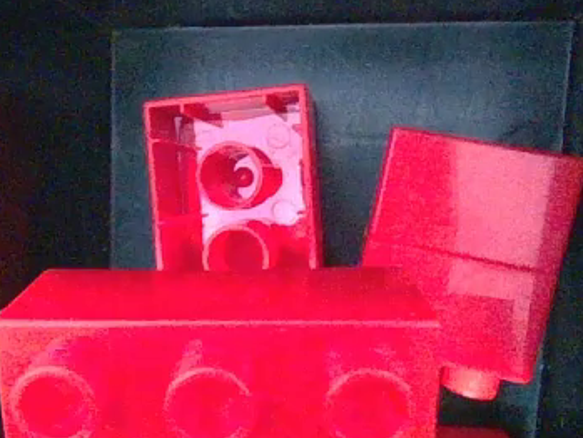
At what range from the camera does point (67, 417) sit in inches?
2.71

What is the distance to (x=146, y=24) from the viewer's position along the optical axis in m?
0.14

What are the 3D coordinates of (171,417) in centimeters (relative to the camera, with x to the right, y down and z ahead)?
(-1.2, 2.1, 6.6)

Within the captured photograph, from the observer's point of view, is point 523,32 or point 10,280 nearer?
point 10,280

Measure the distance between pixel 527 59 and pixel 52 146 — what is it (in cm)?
9.7

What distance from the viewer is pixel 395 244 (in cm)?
11.5

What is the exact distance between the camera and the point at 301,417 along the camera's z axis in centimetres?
7.0

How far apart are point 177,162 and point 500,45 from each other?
0.07 meters

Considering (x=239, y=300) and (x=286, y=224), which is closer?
(x=239, y=300)

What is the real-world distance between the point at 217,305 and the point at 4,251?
0.06m

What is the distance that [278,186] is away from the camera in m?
0.13

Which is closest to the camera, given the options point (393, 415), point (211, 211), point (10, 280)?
point (393, 415)

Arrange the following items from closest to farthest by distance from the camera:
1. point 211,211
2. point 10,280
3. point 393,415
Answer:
point 393,415
point 10,280
point 211,211

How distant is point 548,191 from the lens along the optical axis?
0.366ft

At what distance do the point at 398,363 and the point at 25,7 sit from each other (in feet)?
0.29

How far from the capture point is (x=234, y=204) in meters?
0.13

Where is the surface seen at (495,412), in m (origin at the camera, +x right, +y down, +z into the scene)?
(0.044, 0.042, 0.145)

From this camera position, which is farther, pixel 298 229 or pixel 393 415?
pixel 298 229

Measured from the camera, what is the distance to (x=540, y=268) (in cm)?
11.2

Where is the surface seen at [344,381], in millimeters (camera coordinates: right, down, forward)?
(5, 16, 67)

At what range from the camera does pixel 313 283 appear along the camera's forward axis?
0.263 feet

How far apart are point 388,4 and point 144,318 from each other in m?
0.09
